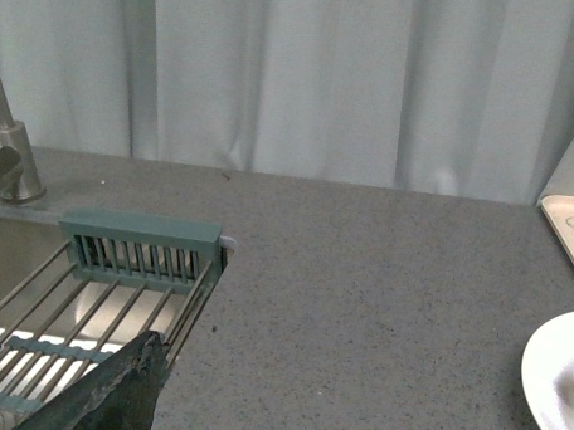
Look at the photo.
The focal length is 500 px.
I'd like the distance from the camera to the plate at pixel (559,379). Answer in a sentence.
From where the picture was taken, the plate at pixel (559,379) is about 14.9 in away.
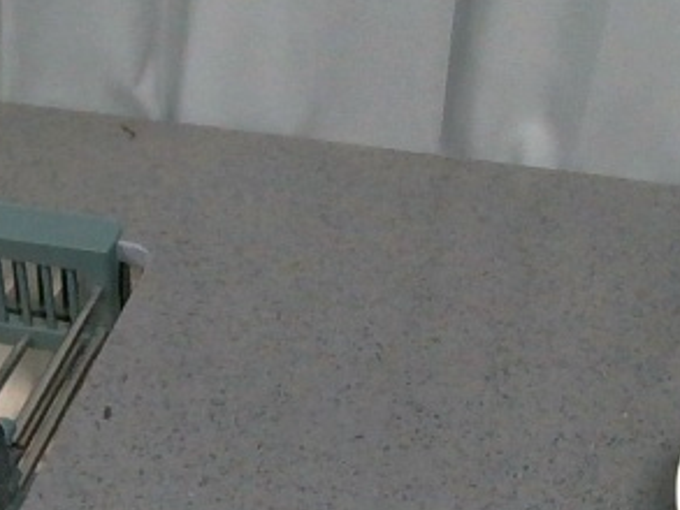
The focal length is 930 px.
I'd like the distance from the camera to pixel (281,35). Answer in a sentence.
From where the picture was taken, pixel (281,35) is about 26.7 in away.
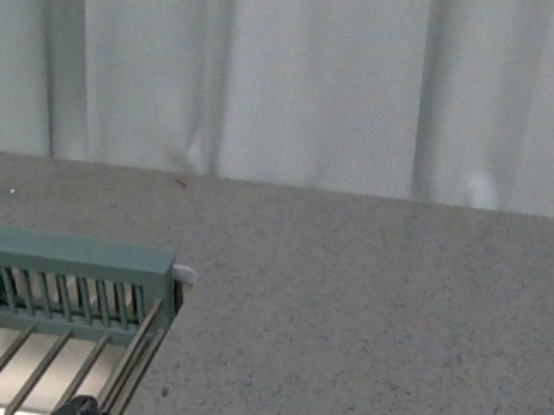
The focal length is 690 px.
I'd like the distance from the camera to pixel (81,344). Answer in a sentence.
From where the picture was taken, pixel (81,344) is about 21.7 in away.
